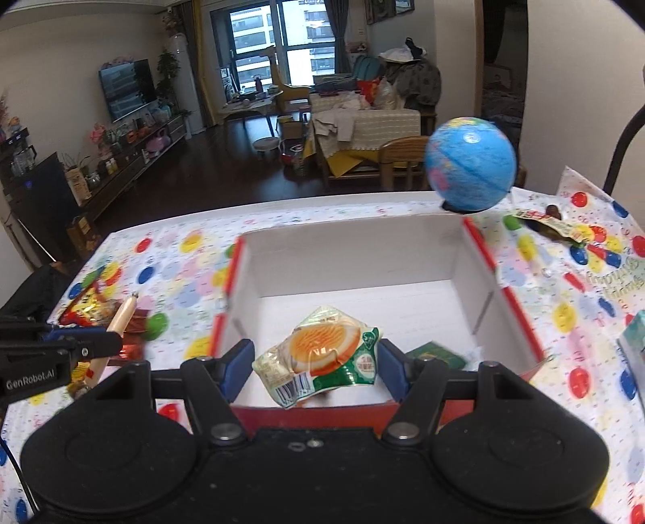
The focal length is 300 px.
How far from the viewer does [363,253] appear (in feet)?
1.209

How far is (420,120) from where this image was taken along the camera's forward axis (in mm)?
1667

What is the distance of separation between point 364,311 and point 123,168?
314.7 cm

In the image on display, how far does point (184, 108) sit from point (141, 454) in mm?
4904

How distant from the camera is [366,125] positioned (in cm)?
171.2

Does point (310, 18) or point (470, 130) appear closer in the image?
point (470, 130)

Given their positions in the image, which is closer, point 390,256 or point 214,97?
point 390,256

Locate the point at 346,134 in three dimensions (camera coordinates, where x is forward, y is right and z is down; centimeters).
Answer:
(174.1, 18.8, -87.7)

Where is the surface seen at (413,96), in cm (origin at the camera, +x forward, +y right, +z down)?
(165.2, 63.1, -116.8)

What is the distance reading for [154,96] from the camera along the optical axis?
3.199 m

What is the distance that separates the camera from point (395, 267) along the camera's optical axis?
38.3 cm

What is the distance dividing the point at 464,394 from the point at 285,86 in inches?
185.09

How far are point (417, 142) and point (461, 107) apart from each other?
1.380 metres

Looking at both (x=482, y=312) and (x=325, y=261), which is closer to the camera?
(x=482, y=312)

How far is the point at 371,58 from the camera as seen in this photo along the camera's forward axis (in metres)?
2.834

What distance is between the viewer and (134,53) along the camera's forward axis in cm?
256.8

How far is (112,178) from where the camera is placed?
2293 mm

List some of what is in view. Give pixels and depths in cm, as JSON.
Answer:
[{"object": "blue globe", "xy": [470, 165], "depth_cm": 32.3}, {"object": "crinkly orange-and-green snack packet", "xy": [321, 355], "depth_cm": 12.9}, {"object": "red box", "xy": [238, 262], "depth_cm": 32.2}]
